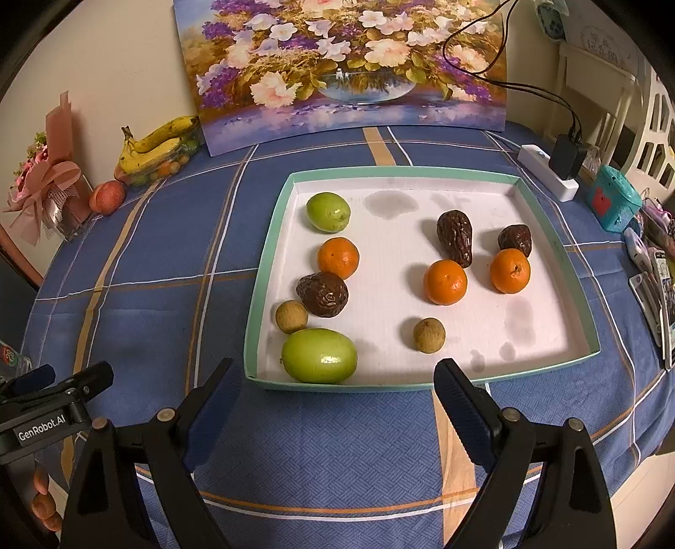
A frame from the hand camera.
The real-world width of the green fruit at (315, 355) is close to 4.8 cm.
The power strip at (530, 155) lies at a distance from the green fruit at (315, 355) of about 43.1 cm.
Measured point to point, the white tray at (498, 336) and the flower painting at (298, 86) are 44.8 cm apart.
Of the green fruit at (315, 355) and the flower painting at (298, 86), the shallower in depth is the green fruit.
